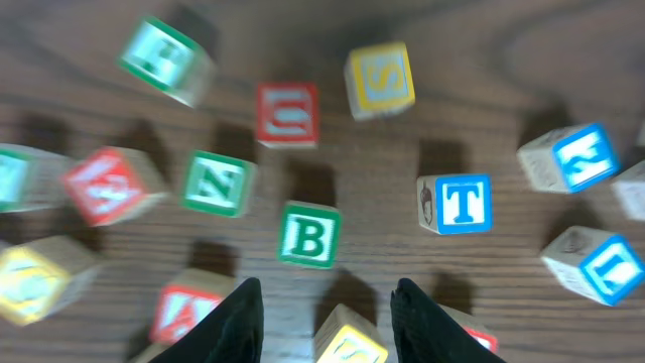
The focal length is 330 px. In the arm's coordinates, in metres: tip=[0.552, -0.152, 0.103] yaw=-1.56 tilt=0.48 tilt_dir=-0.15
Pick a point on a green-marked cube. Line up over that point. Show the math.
Green-marked cube: pixel (312, 221)
Where the gripper would land: (310, 249)
Offset right in the image ≈ 0.001 m
Offset up in the image ≈ 0.014 m
Image right, in the arm's axes = (cos(yaw), sin(yaw)) = (cos(-1.56), sin(-1.56)) = (0.011, -1.000)
Image up, in the arm's axes = (-sin(yaw), cos(yaw)) = (1.000, 0.011)
Move = offset right × image right + offset up × image up = 0.001 × (0.011, -1.000) + 0.014 × (1.000, 0.011) = (0.014, -0.001) m
Goal = tip + move = (0.552, -0.152) + (0.014, -0.001) = (0.566, -0.153) m
Distance to move = √(0.014² + (-0.001)²) = 0.014 m
Lined up before moving (within 0.02 m)? 0.014 < 0.02, so yes
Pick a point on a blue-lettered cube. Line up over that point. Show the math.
Blue-lettered cube: pixel (454, 196)
Where the gripper would land: (310, 249)
Offset right in the image ≈ 0.076 m
Offset up in the image ≈ 0.028 m
Image right, in the arm's axes = (cos(yaw), sin(yaw)) = (cos(-1.56), sin(-1.56)) = (0.011, -1.000)
Image up, in the arm's axes = (-sin(yaw), cos(yaw)) = (1.000, 0.011)
Move = offset right × image right + offset up × image up = 0.076 × (0.011, -1.000) + 0.028 × (1.000, 0.011) = (0.029, -0.076) m
Goal = tip + move = (0.552, -0.152) + (0.029, -0.076) = (0.581, -0.228) m
Distance to move = √(0.029² + (-0.076)²) = 0.081 m
Lined up before moving (within 0.02 m)? 0.081 ≥ 0.02, so no
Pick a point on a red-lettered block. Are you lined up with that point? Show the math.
Red-lettered block: pixel (287, 100)
Where the gripper would land: (310, 249)
Offset right in the image ≈ -0.012 m
Offset up in the image ≈ 0.076 m
Image right, in the arm's axes = (cos(yaw), sin(yaw)) = (cos(-1.56), sin(-1.56)) = (0.011, -1.000)
Image up, in the arm's axes = (-sin(yaw), cos(yaw)) = (1.000, 0.011)
Move = offset right × image right + offset up × image up = -0.012 × (0.011, -1.000) + 0.076 × (1.000, 0.011) = (0.076, 0.013) m
Goal = tip + move = (0.552, -0.152) + (0.076, 0.013) = (0.628, -0.139) m
Distance to move = √(0.076² + 0.013²) = 0.077 m
Lined up (within 0.02 m)? 0.077 ≥ 0.02, so no
